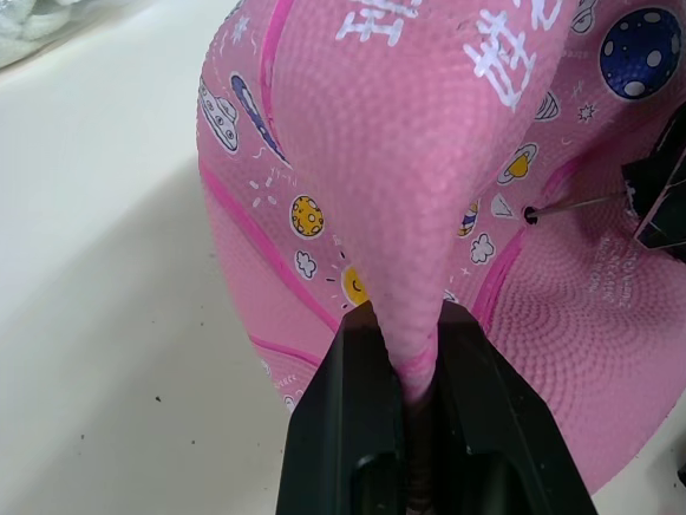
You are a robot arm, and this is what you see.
<question>Is the surface at (443,5) nearer to the camera than the surface at (144,312), or the other way round?</question>
<answer>the surface at (443,5)</answer>
<question>Tell me the depth offset from the surface at (399,10) to the surface at (106,417).</question>
<answer>14cm</answer>
<question>How distant is the surface at (443,5) from the surface at (442,356)?</question>
<answer>5cm</answer>
<question>what's the real distance the surface at (358,52) to the surface at (106,417)</question>
<answer>21cm</answer>
